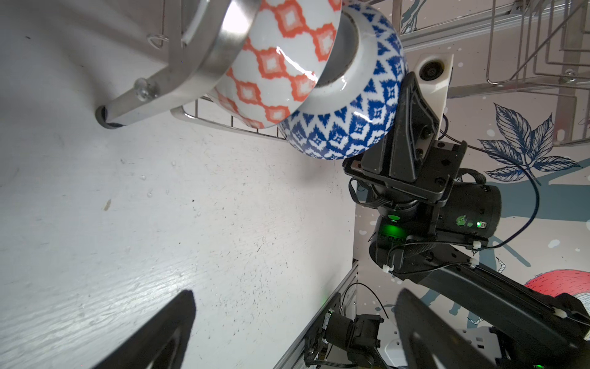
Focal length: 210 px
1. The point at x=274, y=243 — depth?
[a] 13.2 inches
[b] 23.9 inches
a
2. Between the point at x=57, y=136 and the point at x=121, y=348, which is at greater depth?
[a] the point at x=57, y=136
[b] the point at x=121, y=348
a
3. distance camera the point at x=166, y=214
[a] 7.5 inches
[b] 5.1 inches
a
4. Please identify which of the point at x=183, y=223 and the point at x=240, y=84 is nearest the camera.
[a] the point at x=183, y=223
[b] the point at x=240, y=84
b
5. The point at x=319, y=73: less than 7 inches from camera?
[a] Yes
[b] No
a
